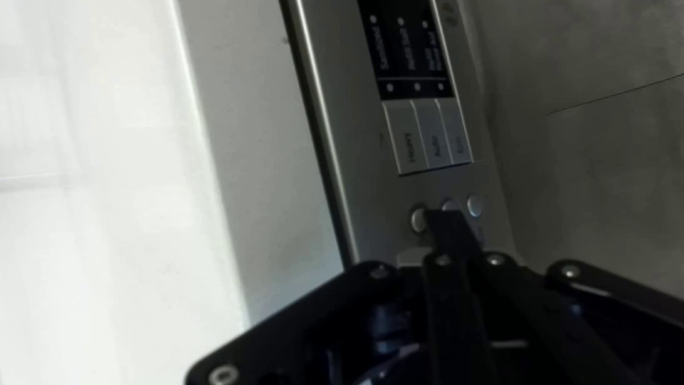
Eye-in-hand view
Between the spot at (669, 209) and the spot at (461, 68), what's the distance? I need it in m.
0.776 m
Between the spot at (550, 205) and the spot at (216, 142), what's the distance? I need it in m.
0.905 m
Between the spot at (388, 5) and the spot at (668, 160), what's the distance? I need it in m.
0.803 m
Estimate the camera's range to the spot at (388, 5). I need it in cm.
Estimated at 18.7 cm.
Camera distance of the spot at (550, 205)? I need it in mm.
Estimated at 913 mm.
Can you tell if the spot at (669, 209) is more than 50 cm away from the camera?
Yes.
